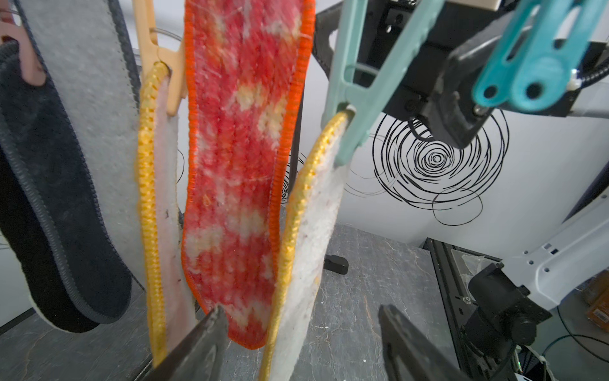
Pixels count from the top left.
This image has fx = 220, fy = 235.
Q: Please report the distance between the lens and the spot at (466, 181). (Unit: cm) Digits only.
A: 58.5
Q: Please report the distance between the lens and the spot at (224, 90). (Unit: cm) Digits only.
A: 10.5
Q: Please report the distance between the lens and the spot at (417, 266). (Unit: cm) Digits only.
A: 56.4
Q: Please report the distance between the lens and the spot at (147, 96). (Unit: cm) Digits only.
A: 9.1
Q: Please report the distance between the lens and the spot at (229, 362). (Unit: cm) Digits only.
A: 33.4
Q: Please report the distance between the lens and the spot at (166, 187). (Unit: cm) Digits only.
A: 10.7
